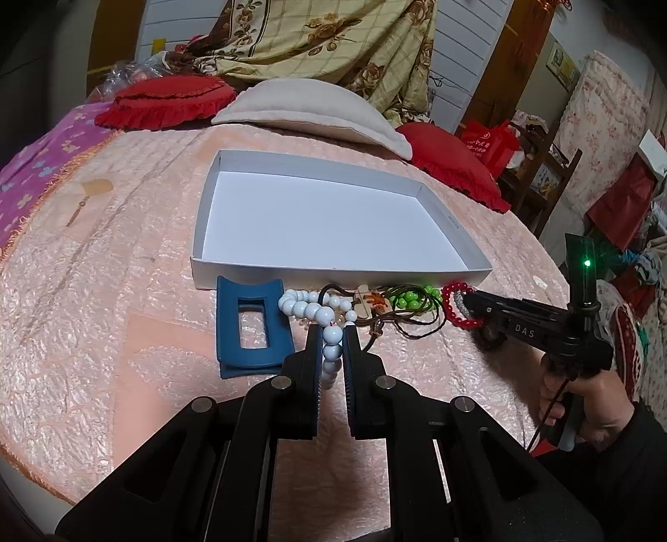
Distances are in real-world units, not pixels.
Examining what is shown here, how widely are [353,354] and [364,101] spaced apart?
614 millimetres

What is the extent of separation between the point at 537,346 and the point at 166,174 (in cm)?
43.1

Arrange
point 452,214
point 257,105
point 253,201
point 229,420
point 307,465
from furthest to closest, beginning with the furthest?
point 257,105 > point 452,214 > point 253,201 > point 307,465 > point 229,420

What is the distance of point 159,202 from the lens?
0.231 m

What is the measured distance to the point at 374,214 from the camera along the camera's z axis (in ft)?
1.115

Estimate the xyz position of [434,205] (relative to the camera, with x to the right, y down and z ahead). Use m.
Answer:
(0.174, -0.113, 0.392)

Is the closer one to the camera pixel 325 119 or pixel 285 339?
pixel 285 339

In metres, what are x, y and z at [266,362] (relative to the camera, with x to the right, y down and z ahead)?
(-0.038, 0.054, 0.146)

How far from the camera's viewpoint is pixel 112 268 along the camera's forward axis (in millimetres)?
164

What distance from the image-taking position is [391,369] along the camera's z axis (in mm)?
190

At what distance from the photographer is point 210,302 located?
184 mm

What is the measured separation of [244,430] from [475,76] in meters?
1.667

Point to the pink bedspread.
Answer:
(104,313)

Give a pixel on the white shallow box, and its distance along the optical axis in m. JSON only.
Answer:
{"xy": [334, 275], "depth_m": 0.209}

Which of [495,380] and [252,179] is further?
[252,179]

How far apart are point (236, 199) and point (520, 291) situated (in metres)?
0.444

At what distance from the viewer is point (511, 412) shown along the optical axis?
0.182m

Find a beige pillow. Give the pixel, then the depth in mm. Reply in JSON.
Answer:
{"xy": [317, 109], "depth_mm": 452}

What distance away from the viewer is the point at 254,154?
0.313m

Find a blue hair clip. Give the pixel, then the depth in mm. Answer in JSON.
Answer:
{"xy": [252, 329], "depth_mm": 180}

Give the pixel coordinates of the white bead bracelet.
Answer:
(317, 311)

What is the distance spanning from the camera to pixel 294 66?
747mm
